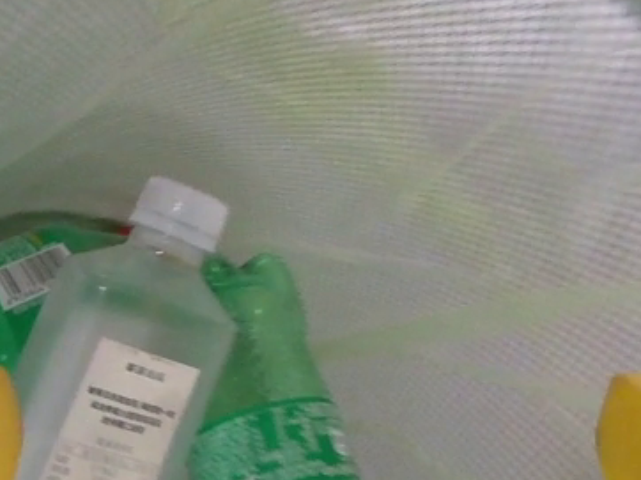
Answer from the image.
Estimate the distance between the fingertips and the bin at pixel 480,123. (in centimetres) 10.4
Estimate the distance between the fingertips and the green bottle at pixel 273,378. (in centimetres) 16.2
